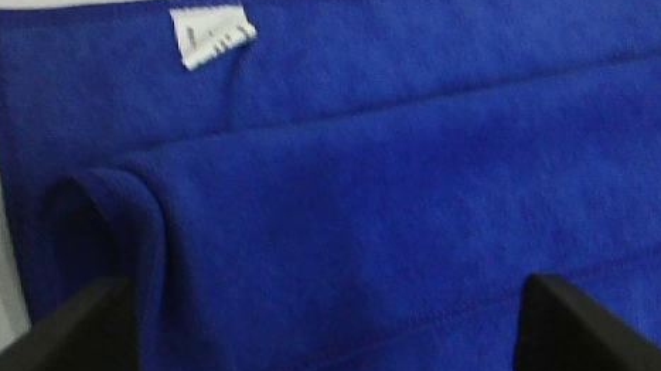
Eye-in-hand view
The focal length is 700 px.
tool tip to the towel @ (440, 218) along axis (inches) ... 4.6
lateral move to align with the towel @ (440, 218) (inches; count right as positive) ... 1.7
